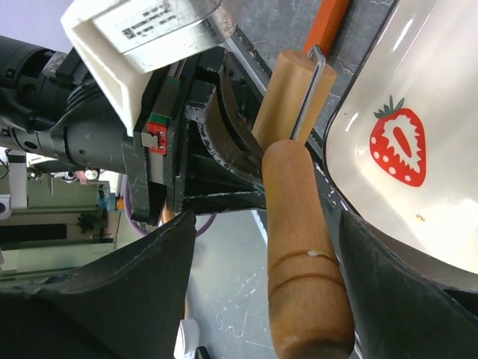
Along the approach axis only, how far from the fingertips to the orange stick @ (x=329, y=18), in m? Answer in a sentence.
The forward offset of the orange stick @ (x=329, y=18) from the gripper's fingertips along the gripper's axis is 0.206 m.
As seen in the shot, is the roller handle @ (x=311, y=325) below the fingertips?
Yes.
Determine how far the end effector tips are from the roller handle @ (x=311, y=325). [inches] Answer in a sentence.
The distance from the fingertips to the roller handle @ (x=311, y=325) is 2.4 in.
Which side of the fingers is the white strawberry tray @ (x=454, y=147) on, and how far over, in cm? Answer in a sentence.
Taken left-right from the claw, the white strawberry tray @ (x=454, y=147) is located 11.8 cm to the right.
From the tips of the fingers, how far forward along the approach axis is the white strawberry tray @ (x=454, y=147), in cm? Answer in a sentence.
Depth-wise, along the approach, the white strawberry tray @ (x=454, y=147) lies in front of the fingers by 6.3 cm.
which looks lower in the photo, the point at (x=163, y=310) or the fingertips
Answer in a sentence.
The point at (x=163, y=310) is lower in the photo.
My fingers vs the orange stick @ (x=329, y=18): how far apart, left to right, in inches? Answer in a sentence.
With respect to the gripper tips, the lateral displacement of the orange stick @ (x=329, y=18) is 2.1 in to the right.
